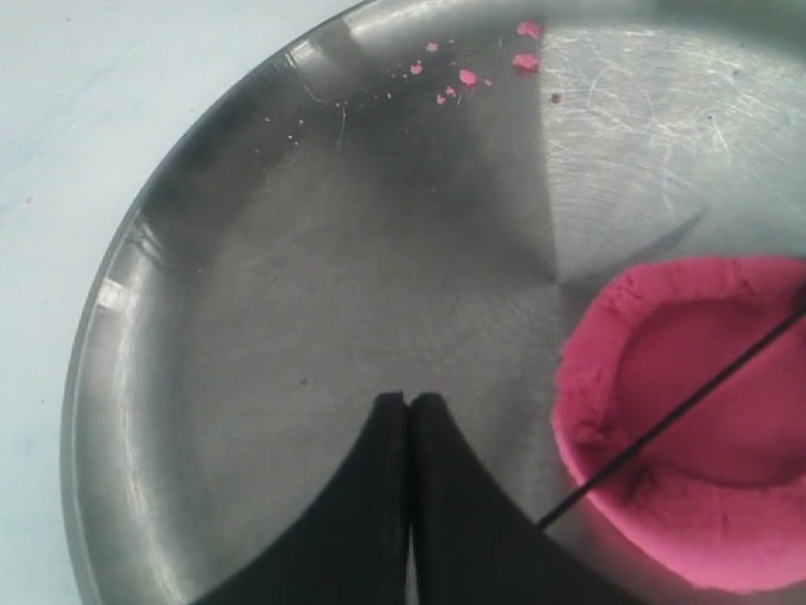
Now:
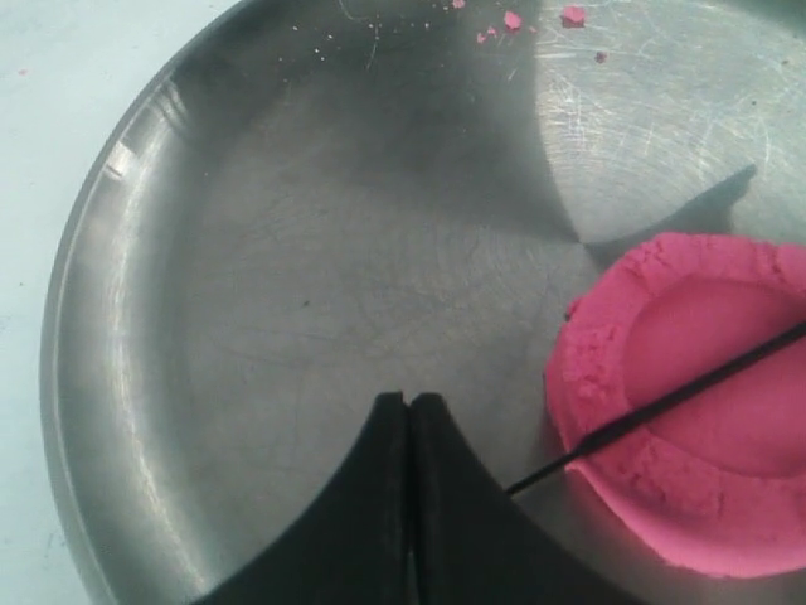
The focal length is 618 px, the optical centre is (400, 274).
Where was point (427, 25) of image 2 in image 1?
[389, 95]
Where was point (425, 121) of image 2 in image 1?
[396, 187]
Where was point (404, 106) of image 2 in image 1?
[376, 175]
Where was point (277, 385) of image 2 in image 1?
[284, 466]
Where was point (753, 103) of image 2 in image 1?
[709, 118]
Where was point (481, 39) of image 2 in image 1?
[441, 100]
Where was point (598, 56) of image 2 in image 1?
[553, 97]
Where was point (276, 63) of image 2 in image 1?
[253, 155]
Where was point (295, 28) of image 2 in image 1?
[267, 119]
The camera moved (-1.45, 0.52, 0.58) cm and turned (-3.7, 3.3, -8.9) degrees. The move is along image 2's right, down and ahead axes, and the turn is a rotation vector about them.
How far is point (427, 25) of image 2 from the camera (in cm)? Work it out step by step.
In image 1: (389, 95)
Lens distortion: small
Corrected for the turn = (389, 95) rotated by (3.7, -3.3, 8.9) degrees = (384, 48)
Parallax in x = 384 - 427 = -43 px
Pixels from centre = 384 - 400 = -16 px
Depth = (focal length * move right - pixels from centre * move ahead) / parallax = (618 * (-1.45) - (-16) * 0.58) / (-43) = (-896.1 - (-9.28)) / (-43) = -886.82 / (-43) = 20.6 cm
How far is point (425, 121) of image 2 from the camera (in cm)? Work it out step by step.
In image 1: (396, 187)
Lens distortion: small
Corrected for the turn = (396, 187) rotated by (3.7, -3.3, 8.9) degrees = (377, 144)
Parallax in x = 377 - 425 = -48 px
Pixels from centre = 377 - 400 = -23 px
Depth = (focal length * move right - pixels from centre * move ahead) / parallax = (618 * (-1.45) - (-23) * 0.58) / (-48) = (-896.1 - (-13.34)) / (-48) = -882.76 / (-48) = 18.4 cm
